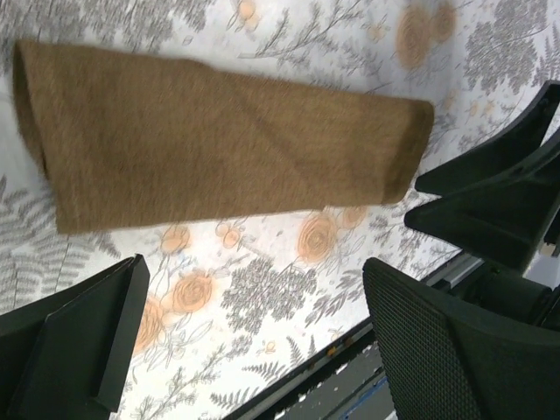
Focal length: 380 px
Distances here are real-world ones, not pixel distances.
From point (73, 396) to point (305, 221) it is 21cm.
From point (189, 21) to point (387, 48) it is 16cm.
From point (362, 146) to point (149, 97) it is 15cm.
Looking through the camera, point (362, 146) is about 27cm away.
